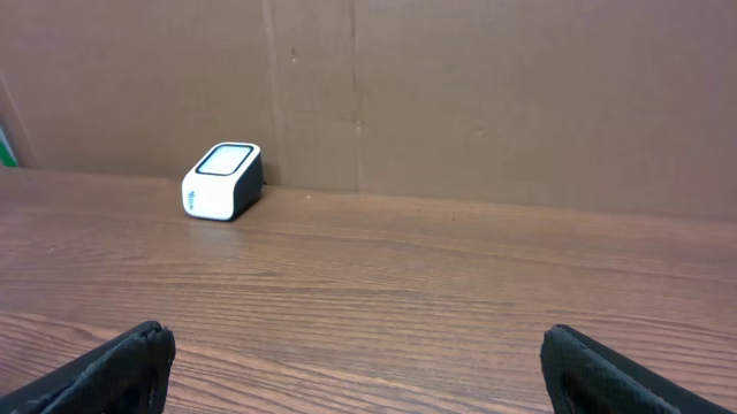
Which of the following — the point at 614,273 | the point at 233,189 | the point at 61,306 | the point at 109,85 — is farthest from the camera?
the point at 109,85

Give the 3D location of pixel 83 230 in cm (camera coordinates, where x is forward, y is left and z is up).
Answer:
(54.5, 41.5, -3.7)

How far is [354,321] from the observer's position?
0.37 meters

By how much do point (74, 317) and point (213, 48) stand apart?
44.9cm

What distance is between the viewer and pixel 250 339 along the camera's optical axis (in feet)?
1.13

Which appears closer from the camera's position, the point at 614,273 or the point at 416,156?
the point at 614,273

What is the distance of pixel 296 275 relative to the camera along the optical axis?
0.44m

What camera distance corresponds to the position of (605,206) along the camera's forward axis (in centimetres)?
57.5

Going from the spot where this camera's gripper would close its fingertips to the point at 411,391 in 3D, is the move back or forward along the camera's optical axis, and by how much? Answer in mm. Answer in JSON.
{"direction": "forward", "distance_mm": 198}

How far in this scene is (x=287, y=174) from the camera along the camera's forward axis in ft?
2.24

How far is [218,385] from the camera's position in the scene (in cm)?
30.0

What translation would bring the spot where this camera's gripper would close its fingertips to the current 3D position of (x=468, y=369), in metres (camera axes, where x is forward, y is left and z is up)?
(0.217, -0.086, -0.103)

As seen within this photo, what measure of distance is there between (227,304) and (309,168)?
32.7cm

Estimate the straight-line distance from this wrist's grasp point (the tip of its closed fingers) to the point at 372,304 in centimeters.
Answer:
30.3

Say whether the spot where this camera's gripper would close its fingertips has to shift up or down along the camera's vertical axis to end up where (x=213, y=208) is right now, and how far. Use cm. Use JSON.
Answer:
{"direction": "up", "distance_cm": 3.0}

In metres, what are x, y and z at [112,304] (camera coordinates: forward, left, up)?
(0.395, 0.270, -0.106)

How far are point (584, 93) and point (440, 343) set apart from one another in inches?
15.97

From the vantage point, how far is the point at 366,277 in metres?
0.43

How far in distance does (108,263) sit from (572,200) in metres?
0.66

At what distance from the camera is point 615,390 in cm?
6.9

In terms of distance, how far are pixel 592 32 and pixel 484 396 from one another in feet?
1.53

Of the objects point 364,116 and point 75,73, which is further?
point 75,73

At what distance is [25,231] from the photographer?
548 mm

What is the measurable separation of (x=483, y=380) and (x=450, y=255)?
0.19m

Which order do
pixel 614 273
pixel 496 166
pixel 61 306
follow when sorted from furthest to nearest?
pixel 496 166 > pixel 614 273 > pixel 61 306

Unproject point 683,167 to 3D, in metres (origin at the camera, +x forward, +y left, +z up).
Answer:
(0.525, -0.452, 0.054)

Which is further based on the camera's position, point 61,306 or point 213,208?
point 213,208
